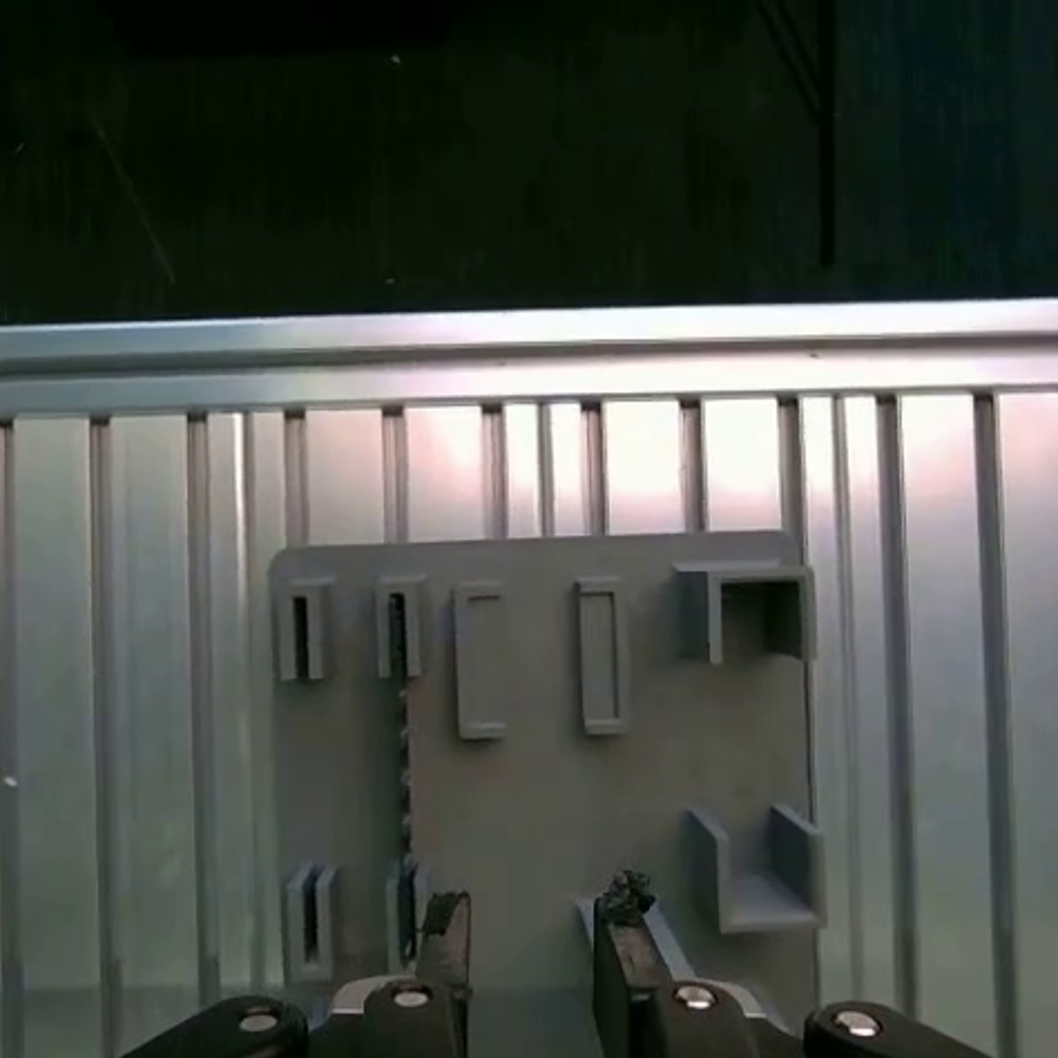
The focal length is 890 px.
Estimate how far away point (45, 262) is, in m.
1.15
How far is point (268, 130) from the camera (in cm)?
115.7
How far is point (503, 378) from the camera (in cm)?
35.6
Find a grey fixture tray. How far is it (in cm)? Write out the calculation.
Pixel: (608, 713)
Opposite edges: (276, 789), (807, 771)
Apparent size = √((807 - 276)² + (789 - 771)²) = 531 px
Physical size ≈ 20.7 cm
Depth = focal length · physical size / apparent size = 890 · 20.7 / 531 = 34.7 cm
